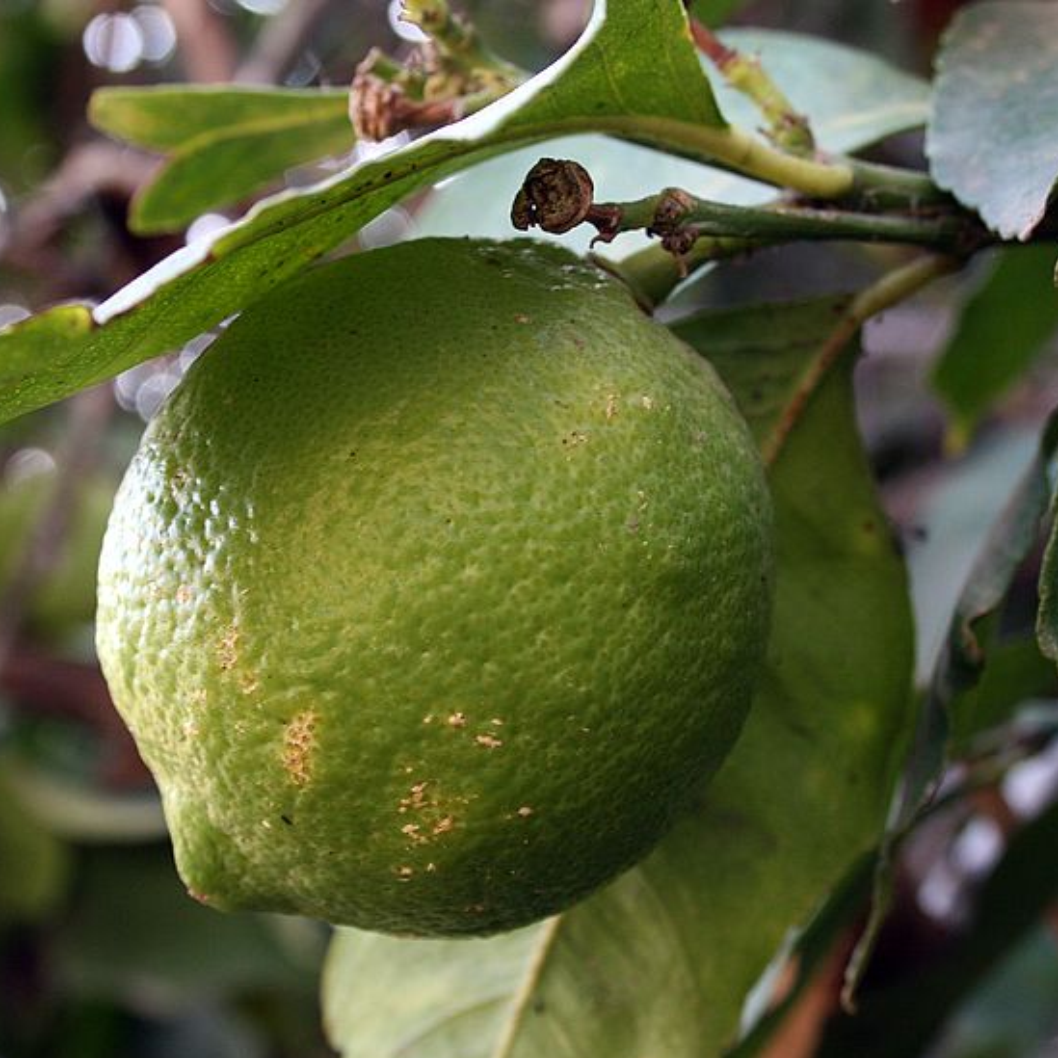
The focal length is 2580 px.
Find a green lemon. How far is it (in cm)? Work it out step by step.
Pixel: (438, 592)
Endpoints: (259, 904), (606, 280)
Apparent span = √((606 − 259)² + (904 − 280)²) = 714 px
True span ≈ 6.3 cm
Depth = focal length × true span / apparent span = 2580 × 6.3 / 714 = 22.8 cm
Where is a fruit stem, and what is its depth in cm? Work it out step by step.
Pixel: (704, 216)
Endpoints: (515, 201), (985, 239)
Apparent span = √((985 − 515)² + (239 − 201)²) = 472 px
True span ≈ 4.3 cm
Depth = focal length × true span / apparent span = 2580 × 4.3 / 472 = 23.5 cm
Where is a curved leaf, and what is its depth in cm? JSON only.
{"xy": [712, 873], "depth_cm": 27.5}
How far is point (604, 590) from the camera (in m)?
0.228
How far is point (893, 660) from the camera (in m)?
0.276
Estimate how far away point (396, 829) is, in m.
0.227
